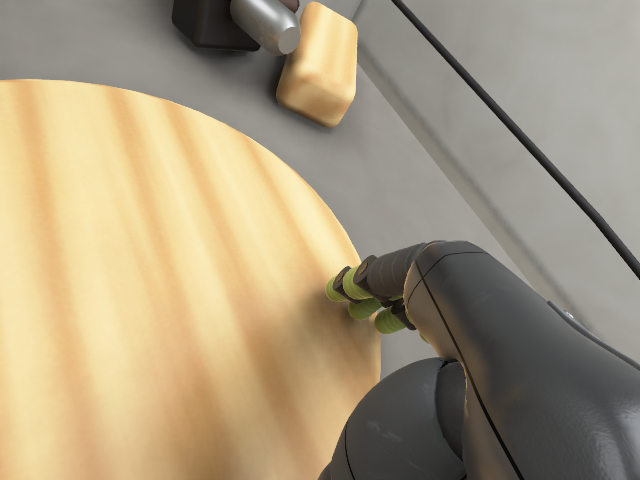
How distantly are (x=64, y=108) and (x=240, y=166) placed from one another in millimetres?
102

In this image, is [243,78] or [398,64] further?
[398,64]

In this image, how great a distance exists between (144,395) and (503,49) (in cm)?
228.6

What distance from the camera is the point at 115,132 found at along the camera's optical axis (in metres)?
0.23

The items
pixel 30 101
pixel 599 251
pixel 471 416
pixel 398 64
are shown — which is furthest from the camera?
pixel 398 64

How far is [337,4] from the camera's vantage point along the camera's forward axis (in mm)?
2529

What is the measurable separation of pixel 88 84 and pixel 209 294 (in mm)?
158

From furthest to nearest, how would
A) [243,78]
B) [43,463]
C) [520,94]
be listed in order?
[520,94]
[243,78]
[43,463]

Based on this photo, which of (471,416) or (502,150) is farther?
(502,150)

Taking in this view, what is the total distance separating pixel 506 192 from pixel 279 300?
212.0cm

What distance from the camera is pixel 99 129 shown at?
0.756ft

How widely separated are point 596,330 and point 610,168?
729mm

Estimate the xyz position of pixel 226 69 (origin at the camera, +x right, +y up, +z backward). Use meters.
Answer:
(-0.086, 0.157, -0.376)

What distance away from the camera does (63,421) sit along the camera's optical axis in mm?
145

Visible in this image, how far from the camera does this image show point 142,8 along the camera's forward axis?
0.37m

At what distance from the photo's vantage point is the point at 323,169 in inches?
13.89

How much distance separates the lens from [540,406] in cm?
7.1

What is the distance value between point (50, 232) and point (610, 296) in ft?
7.07

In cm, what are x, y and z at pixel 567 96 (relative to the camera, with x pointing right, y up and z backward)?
(109.6, 63.6, -180.7)

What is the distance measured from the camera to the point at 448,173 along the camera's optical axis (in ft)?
7.13

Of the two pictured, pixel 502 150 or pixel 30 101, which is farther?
pixel 502 150

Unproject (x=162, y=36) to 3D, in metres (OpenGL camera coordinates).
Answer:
(-0.139, 0.180, -0.361)

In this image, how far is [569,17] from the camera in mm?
1755
